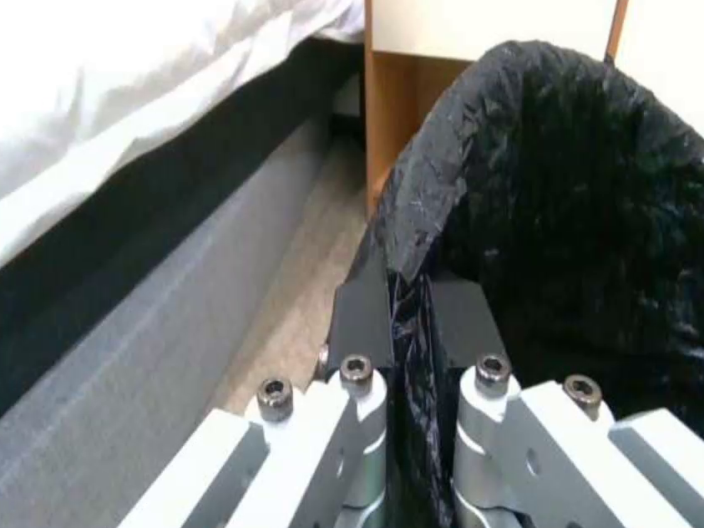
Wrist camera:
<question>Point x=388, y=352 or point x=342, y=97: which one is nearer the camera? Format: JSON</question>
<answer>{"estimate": "point x=388, y=352"}</answer>
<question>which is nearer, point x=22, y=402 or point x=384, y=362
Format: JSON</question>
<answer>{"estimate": "point x=384, y=362"}</answer>
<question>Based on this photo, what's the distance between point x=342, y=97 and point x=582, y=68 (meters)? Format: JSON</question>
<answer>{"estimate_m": 1.040}</answer>
